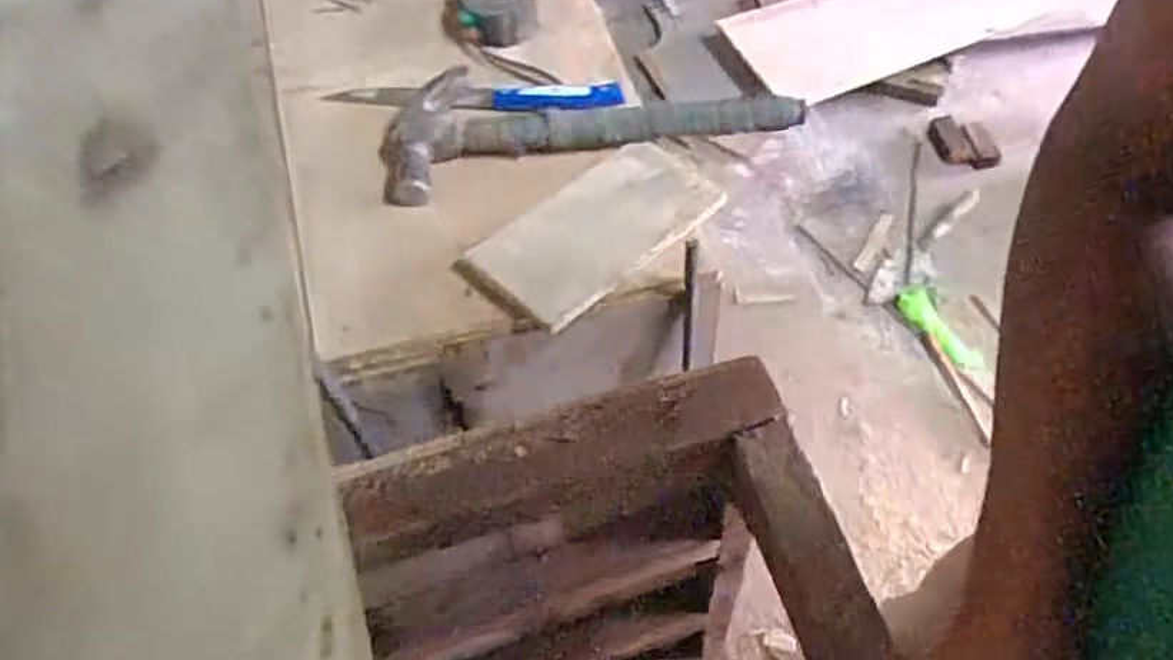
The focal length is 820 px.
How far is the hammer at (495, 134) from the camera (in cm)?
68.7
